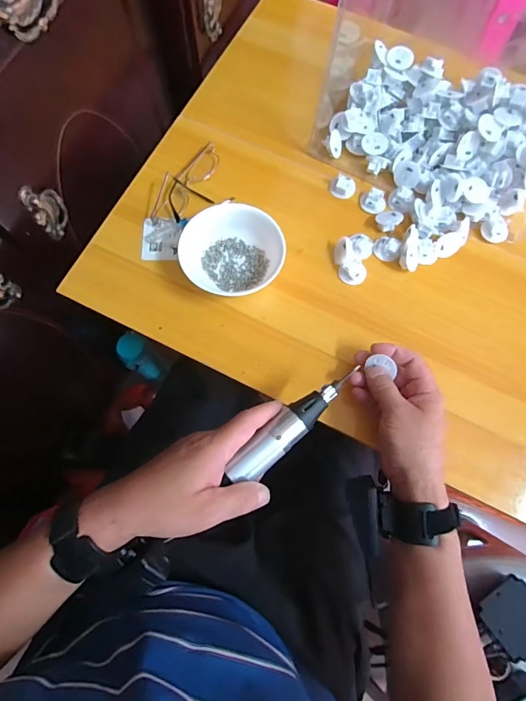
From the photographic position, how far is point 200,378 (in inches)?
22.07

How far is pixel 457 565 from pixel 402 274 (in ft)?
1.031

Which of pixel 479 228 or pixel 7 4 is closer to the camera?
pixel 7 4

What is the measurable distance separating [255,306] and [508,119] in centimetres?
37.5

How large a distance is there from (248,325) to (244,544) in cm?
25.8

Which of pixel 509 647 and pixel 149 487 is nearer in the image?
pixel 149 487

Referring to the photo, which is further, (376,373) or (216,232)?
(216,232)

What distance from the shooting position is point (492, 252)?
50.6cm

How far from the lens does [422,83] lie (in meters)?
0.509

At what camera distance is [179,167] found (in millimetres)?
533

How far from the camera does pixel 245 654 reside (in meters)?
0.349

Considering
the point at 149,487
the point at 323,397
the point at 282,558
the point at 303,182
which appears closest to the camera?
the point at 149,487

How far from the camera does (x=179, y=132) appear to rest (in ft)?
1.793

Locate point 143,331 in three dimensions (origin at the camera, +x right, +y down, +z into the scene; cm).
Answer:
(-13.9, -2.2, 47.7)

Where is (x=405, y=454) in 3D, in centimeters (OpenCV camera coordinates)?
(12.9, 9.4, 37.1)

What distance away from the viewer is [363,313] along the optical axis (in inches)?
19.21

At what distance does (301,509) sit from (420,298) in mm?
300

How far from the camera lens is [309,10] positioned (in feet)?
2.012

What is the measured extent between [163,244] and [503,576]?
645 mm

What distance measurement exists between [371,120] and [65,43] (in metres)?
0.366

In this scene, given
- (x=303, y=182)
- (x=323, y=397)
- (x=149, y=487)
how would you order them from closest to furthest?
(x=149, y=487) → (x=323, y=397) → (x=303, y=182)

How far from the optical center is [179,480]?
1.035 ft

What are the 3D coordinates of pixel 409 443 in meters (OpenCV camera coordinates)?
(0.133, 0.084, 0.371)
